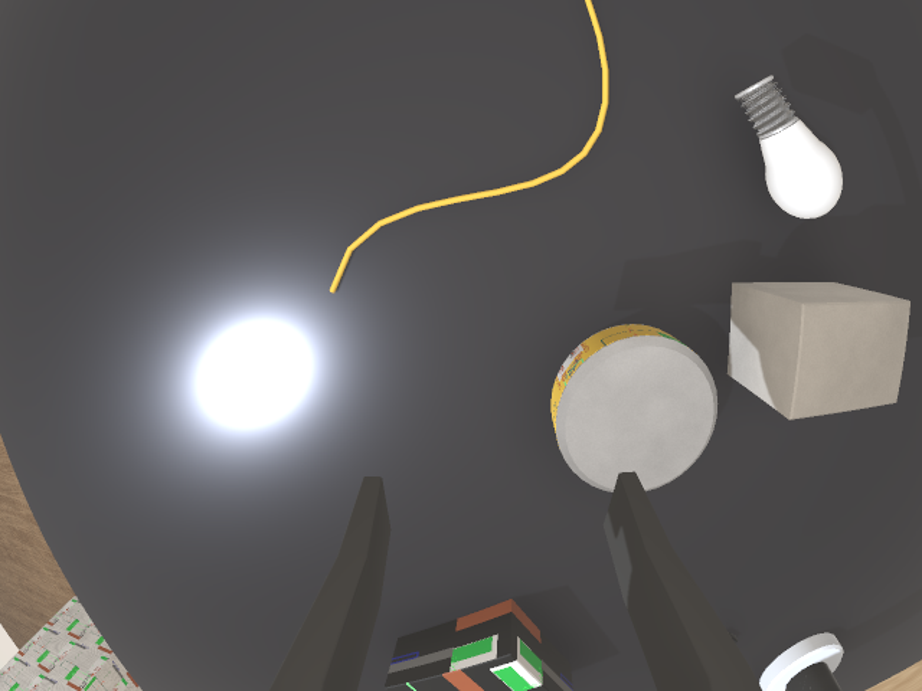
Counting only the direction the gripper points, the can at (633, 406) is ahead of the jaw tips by 3 inches.
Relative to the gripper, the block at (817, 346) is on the right.
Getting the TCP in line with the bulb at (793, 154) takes 6 inches right and 4 inches up.
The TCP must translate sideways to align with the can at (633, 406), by 3 inches right.
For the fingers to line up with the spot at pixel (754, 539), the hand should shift 8 inches right.
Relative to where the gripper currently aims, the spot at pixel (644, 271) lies 3 inches right and 1 inch up.
